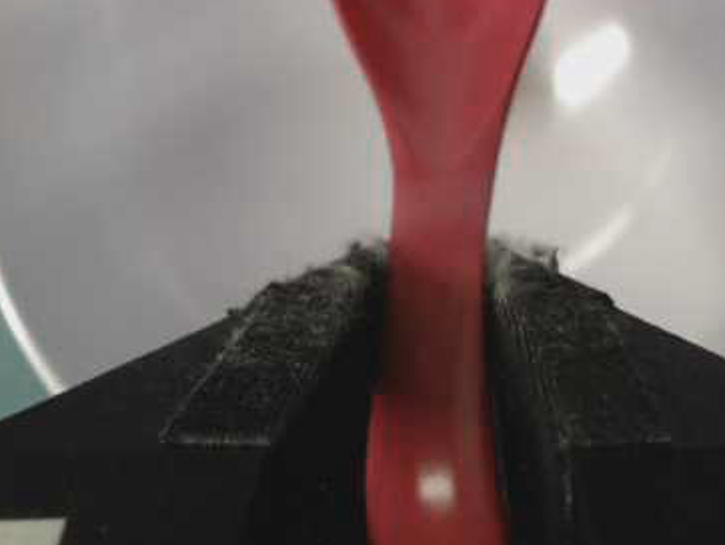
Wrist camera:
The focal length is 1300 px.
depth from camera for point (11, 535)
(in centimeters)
8.0 cm.
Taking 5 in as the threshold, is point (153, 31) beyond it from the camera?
Yes.
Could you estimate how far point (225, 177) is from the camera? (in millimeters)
256 mm.
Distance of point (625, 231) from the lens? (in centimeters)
23.7 cm.
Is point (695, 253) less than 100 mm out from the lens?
No.
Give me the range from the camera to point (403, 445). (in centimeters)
14.9 cm.
